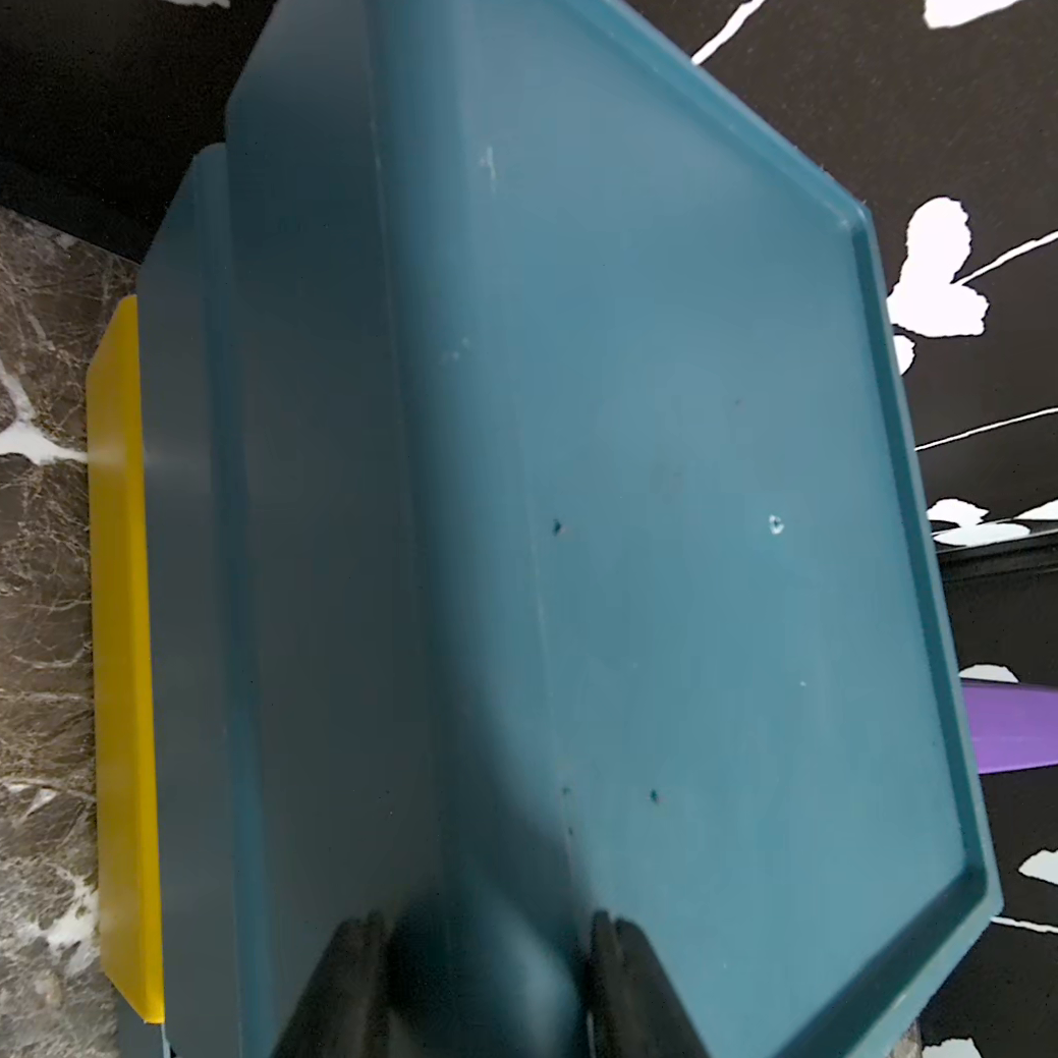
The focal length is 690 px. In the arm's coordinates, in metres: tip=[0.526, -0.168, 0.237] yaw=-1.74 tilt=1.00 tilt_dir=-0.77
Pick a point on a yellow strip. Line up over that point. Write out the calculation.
Yellow strip: at (120, 589)
Going straight down, the gripper lands at: (507, 952)
Error right in the picture ≈ -0.023 m
Error up in the picture ≈ 0.076 m
Picture right, in the arm's axes = (cos(yaw), sin(yaw)) = (cos(-1.74), sin(-1.74)) = (-0.168, -0.986)
Picture up, in the arm's axes = (-sin(yaw), cos(yaw)) = (0.986, -0.168)
Move = error right × picture right + error up × picture up = -0.023 × (-0.168, -0.986) + 0.076 × (0.986, -0.168) = (0.079, 0.010) m
Target = tip + move = (0.526, -0.168) + (0.079, 0.010) = (0.605, -0.158) m
Distance to move = √(0.079² + 0.010²) = 0.080 m
Lined up to begin with (within 0.02 m)? 0.080 ≥ 0.02, so no
